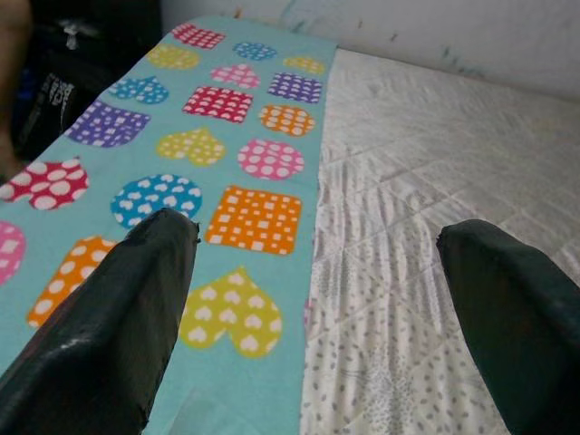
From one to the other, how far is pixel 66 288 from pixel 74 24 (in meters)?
0.862

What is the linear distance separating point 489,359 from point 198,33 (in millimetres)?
1204

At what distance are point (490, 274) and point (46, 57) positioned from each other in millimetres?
1277

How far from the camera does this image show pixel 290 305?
48.7 cm

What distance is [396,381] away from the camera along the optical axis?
434mm

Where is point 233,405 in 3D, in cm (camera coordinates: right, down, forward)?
(-5.8, 19.8, 38.6)

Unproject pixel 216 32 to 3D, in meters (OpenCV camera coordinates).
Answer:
(-0.224, -0.555, 1.131)

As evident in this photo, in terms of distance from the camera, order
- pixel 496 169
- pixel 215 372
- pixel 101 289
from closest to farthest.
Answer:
pixel 101 289 < pixel 215 372 < pixel 496 169

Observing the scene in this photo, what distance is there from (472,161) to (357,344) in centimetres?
58.3

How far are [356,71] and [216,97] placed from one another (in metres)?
0.490

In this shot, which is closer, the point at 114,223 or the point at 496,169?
the point at 114,223

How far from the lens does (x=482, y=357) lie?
0.275 ft

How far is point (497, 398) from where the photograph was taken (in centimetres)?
7.8

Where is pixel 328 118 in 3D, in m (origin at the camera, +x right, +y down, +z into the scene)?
(0.092, -0.228, 0.883)

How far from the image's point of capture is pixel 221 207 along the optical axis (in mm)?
606

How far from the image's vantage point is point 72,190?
1.901 ft

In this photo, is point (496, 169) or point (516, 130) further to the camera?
point (516, 130)

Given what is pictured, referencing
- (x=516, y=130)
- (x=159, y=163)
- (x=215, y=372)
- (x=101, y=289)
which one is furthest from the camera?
(x=516, y=130)

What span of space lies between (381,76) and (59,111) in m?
0.947

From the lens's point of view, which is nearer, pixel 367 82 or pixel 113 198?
pixel 113 198

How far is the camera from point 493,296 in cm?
7.8

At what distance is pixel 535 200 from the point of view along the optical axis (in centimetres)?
77.1

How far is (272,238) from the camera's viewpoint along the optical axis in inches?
22.42
